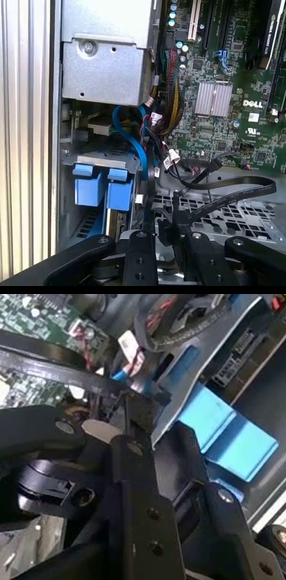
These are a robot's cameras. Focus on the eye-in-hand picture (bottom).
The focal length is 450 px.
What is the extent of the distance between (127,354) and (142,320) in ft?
0.32

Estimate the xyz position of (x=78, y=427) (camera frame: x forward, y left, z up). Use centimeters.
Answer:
(11.3, 1.6, 0.2)

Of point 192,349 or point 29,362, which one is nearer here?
point 29,362

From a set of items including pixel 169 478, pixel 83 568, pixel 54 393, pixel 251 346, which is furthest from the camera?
pixel 54 393

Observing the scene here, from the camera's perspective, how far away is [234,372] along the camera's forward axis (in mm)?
214

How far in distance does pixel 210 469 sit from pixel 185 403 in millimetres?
38

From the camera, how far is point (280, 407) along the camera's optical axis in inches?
10.58

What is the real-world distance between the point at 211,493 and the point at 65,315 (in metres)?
0.23

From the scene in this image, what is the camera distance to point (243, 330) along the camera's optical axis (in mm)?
213

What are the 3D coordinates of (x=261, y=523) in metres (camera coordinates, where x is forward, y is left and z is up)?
(0.228, -0.060, -0.044)

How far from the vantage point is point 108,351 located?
327mm

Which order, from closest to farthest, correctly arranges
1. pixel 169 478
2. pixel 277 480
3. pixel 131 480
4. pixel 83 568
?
pixel 83 568 < pixel 131 480 < pixel 169 478 < pixel 277 480

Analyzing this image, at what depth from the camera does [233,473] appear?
0.23 meters

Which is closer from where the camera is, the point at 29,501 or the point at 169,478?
the point at 29,501

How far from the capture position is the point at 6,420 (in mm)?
100

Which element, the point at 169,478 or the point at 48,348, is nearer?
the point at 169,478

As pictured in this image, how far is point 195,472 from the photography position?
0.13 meters

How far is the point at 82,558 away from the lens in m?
0.08

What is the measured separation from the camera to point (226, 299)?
0.745 ft

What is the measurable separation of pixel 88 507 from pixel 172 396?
128 mm

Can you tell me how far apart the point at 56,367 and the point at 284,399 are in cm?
16.5

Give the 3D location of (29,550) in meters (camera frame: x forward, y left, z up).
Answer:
(0.279, 0.072, -0.072)
